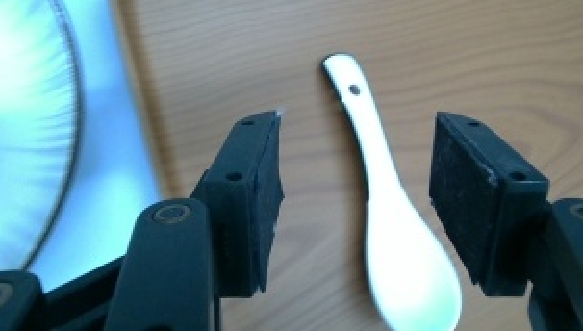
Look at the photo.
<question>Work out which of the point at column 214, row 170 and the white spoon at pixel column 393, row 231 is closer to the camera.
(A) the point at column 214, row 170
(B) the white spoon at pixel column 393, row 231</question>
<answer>A</answer>
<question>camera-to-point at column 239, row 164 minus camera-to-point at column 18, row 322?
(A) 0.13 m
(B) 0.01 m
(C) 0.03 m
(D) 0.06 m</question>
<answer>C</answer>
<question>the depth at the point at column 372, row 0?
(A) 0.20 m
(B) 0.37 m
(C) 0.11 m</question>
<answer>A</answer>
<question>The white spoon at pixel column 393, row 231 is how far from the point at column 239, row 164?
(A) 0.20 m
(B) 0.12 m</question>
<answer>B</answer>
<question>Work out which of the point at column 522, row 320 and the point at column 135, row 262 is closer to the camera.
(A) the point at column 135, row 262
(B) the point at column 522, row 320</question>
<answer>A</answer>
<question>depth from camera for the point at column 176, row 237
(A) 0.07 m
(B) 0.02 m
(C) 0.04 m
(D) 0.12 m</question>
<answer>A</answer>
